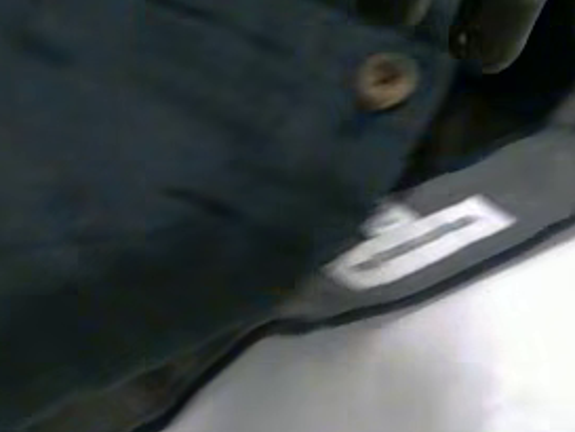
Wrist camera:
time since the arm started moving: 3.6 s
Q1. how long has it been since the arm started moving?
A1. it's been 3.6 s since the arm started moving.

Q2. What distance separates the white label at pixel 420,241 from the camera?
A2. 0.277 m

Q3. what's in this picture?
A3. a blurry close-up of a dark blue garment with a brown button and a white label on its grey inner band, lying on a pale surface.

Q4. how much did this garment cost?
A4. can't tell from the photo

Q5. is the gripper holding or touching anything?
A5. the gripper tips are only just in view at the top right, and it isn't clear that they're holding anything.

